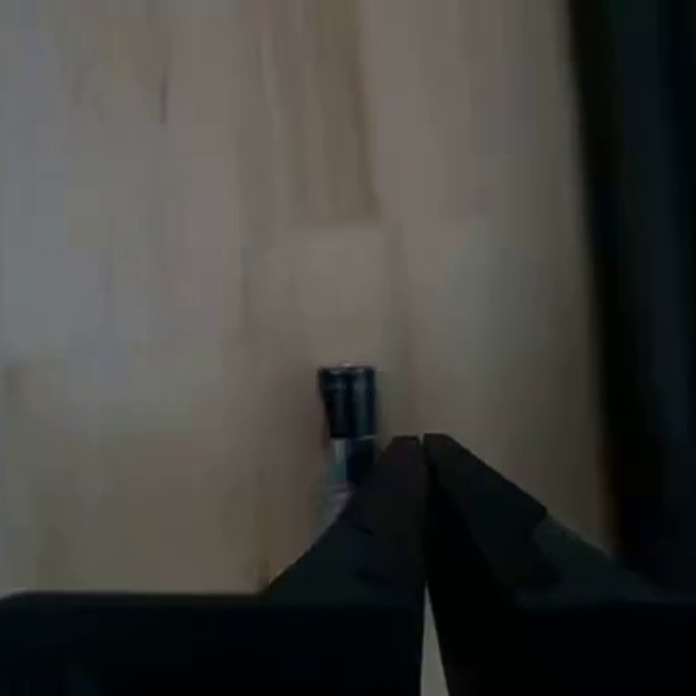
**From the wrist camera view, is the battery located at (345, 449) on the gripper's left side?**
Yes

